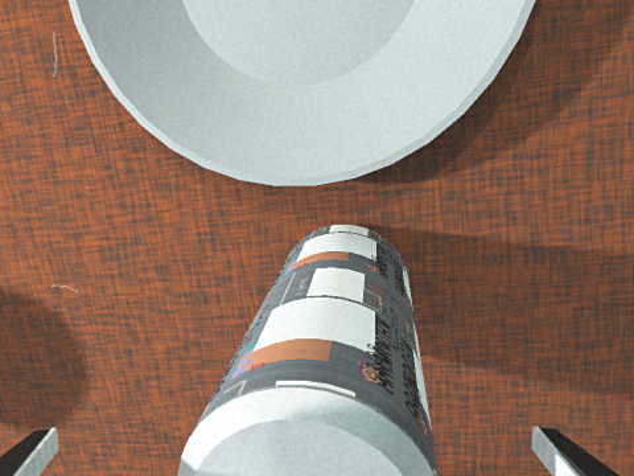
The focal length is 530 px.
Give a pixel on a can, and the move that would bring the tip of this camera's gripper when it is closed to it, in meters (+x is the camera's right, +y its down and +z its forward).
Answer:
(324, 372), offset (0.007, -0.017, -0.012)

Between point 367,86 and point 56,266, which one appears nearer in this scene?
point 367,86

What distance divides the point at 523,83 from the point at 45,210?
0.684 ft

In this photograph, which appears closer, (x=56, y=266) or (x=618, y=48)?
(x=618, y=48)

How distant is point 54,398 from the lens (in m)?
0.265

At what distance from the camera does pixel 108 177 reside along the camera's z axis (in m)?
0.230

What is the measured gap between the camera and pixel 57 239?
24.1cm

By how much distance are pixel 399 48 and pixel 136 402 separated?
20.2cm

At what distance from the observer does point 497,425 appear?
24.0cm

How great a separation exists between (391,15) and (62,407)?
24.1 cm

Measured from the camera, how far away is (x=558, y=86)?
20.1 centimetres

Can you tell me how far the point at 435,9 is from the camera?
0.627ft

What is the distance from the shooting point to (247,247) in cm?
23.1

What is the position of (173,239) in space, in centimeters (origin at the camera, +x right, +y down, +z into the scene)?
(-6.4, 0.1, 23.4)

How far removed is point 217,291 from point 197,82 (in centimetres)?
9.1

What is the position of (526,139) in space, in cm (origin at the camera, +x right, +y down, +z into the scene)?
(7.9, -3.7, 20.7)

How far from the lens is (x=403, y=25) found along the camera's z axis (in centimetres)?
19.7
